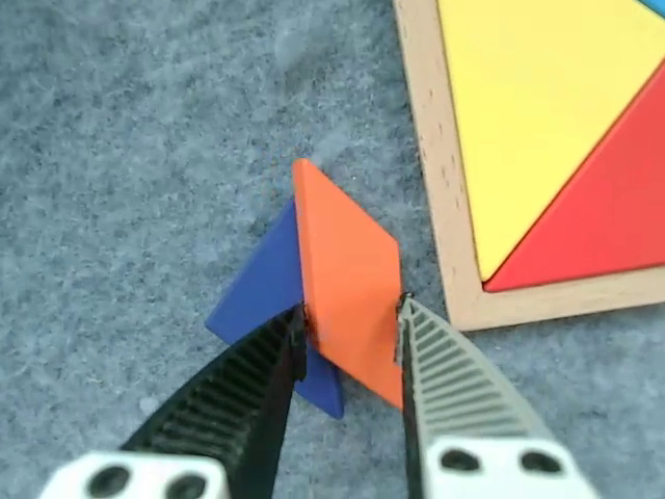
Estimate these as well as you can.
- How far does the camera sit from pixel 291,62 in millimeters? No need to be exact.
- 121mm
- Estimate the distance from the camera to pixel 510,240. I need it in millimeters. No need to be exact.
- 115mm
- Is pixel 474,343 out past 80mm from the camera?
- Yes
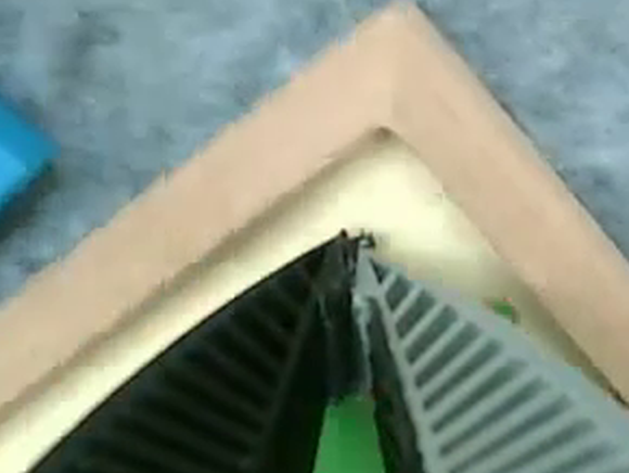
- How far does the camera sit from pixel 270,439 in millimeters? No need to be exact.
- 98mm
- Estimate the distance from the camera to pixel 187,85. I need it in millimeters. No need to be exact.
- 120mm
- Is pixel 176,144 out past 300mm from the camera?
- No
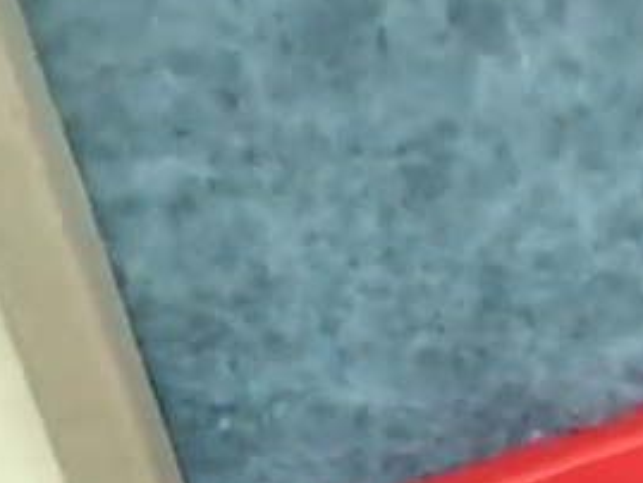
- How far does the camera sit from pixel 41,82 in millimeters? No need to be exact.
- 109mm
- Estimate the distance from the camera to pixel 213,225. I need it in millimeters. No need to be exact.
- 113mm
- Is pixel 201,283 out past 200mm from the camera?
- No
